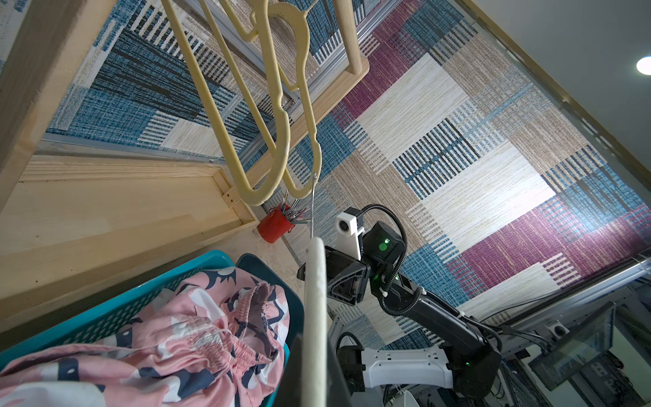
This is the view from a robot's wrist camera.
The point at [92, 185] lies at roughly 419 mm from the camera.
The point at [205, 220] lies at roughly 586 mm from the camera.
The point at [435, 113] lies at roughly 719 mm from the camera.
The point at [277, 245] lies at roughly 765 mm from the camera.
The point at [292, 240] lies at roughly 844 mm from the camera.
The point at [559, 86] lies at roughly 614 mm from the camera.
